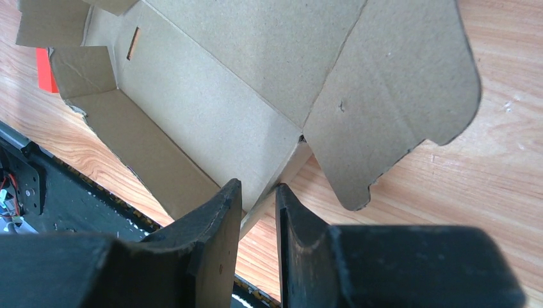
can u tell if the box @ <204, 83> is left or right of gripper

Left, no doubt.

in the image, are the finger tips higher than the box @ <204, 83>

No.

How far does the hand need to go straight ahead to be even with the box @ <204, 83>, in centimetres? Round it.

9 centimetres along the approach axis.

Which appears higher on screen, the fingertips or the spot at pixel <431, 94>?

In the image, the spot at pixel <431, 94> appears higher than the fingertips.

